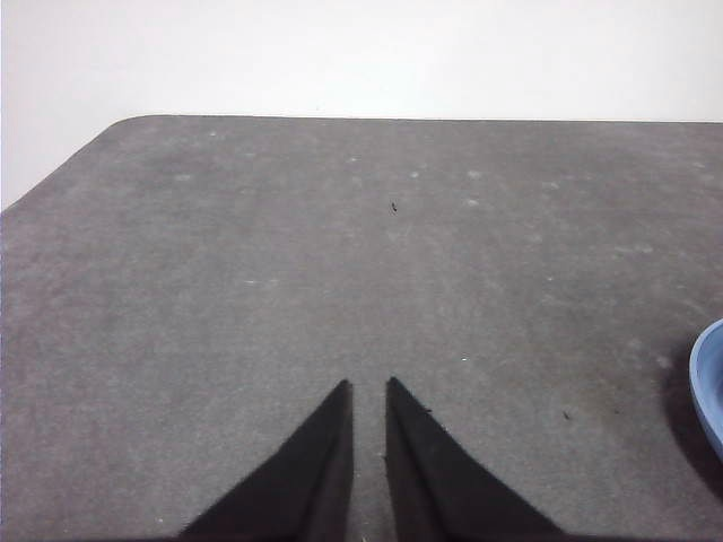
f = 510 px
what is distance of pixel (568, 200) to the camera
In inches, please.
=> About 20.1 inches.
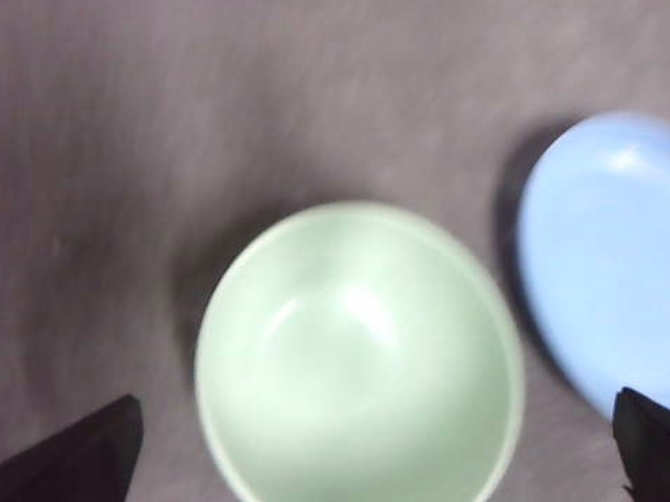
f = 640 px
what is distance of the plate seen at (653, 272) to the camera
In inches, please.
=> About 15.2 inches.
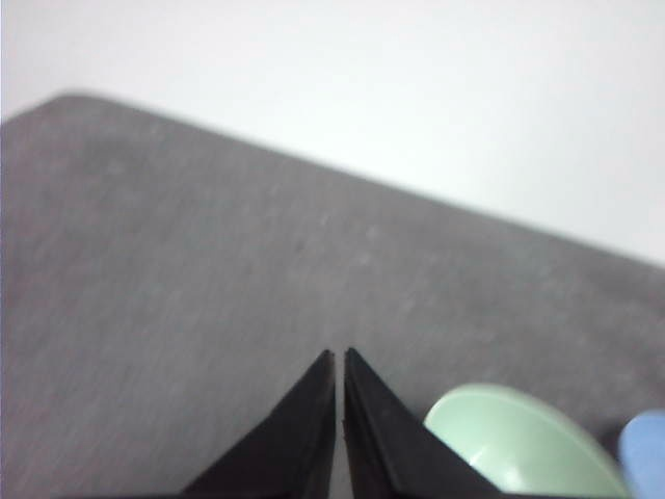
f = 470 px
what is distance of the blue plate seen at (646, 450) to the camera
In inches, please.
=> About 15.4 inches.
